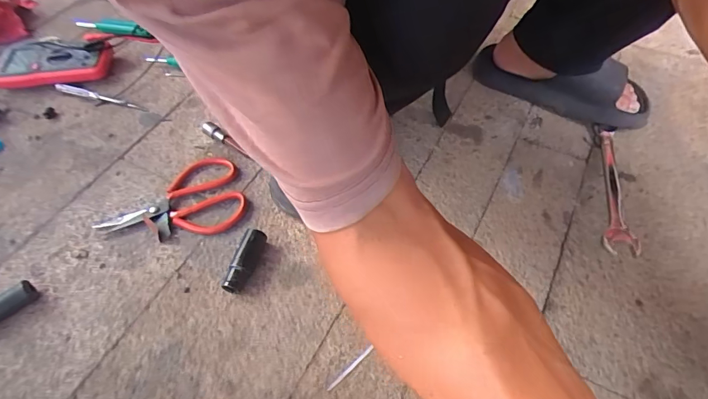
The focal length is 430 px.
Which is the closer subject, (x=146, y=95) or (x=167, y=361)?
(x=167, y=361)

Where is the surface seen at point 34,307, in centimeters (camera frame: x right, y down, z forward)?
(-36.8, 12.5, 49.9)

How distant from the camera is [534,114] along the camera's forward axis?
0.655 metres

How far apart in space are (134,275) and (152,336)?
3.30 inches

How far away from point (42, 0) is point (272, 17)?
0.959 metres

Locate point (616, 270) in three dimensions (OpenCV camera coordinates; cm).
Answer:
(30.8, 8.3, 50.8)

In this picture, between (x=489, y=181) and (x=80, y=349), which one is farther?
(x=489, y=181)

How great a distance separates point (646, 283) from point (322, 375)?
38.2 centimetres

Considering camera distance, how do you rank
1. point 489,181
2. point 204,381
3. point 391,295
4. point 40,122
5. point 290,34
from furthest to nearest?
point 40,122 → point 489,181 → point 204,381 → point 391,295 → point 290,34

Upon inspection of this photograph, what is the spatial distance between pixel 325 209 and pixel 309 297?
0.280 meters

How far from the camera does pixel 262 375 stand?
44.9cm

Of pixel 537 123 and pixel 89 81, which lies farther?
pixel 89 81

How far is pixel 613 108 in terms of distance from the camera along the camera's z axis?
0.614 m

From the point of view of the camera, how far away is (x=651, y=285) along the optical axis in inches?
19.54

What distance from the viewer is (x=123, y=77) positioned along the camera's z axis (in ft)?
2.422

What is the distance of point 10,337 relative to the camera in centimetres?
47.3

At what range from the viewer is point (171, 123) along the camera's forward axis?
0.668m

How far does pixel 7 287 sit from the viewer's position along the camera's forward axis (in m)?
0.514

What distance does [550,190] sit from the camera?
0.576m

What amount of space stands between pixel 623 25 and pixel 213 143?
582 mm

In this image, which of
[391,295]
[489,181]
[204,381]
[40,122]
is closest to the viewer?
[391,295]

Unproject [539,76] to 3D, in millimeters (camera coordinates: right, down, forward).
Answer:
(272, -181, 636)

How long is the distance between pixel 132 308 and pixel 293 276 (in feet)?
0.608
